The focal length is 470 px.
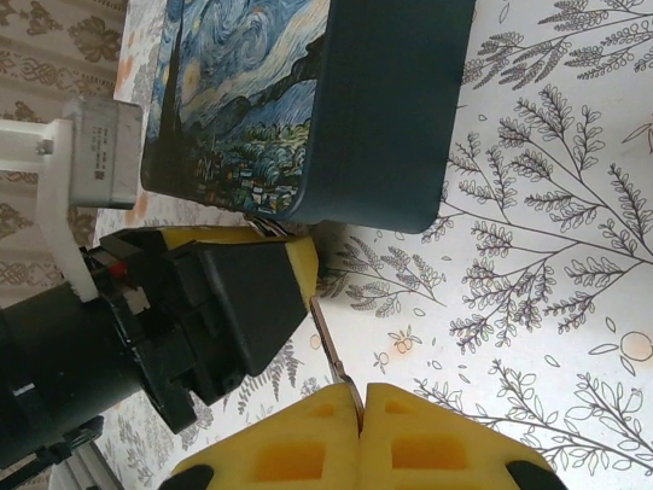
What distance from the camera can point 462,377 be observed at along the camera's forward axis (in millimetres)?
187

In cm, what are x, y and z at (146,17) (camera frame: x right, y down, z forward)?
(-22.0, -27.9, 57.5)

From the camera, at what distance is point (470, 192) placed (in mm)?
192

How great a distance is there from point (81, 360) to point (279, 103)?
120 mm

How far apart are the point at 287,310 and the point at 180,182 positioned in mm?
85

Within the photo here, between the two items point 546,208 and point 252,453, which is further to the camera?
point 546,208

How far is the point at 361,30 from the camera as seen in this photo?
0.521 feet

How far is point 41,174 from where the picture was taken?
181 mm

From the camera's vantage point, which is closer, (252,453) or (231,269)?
(252,453)

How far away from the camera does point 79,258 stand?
18.0cm

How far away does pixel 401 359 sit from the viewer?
21.3 cm

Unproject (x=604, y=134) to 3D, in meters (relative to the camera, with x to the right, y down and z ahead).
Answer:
(0.094, -0.037, 0.152)

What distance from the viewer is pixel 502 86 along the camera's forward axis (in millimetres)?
183

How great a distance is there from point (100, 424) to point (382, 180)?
6.19 inches

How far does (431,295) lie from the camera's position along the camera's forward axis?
20.3cm

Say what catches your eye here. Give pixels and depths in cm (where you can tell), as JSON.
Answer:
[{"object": "blue tin", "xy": [385, 73], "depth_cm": 16.9}, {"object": "tabletop", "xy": [590, 182], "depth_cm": 15.4}, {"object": "key", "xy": [331, 348]}]

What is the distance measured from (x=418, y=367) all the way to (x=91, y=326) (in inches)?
5.22
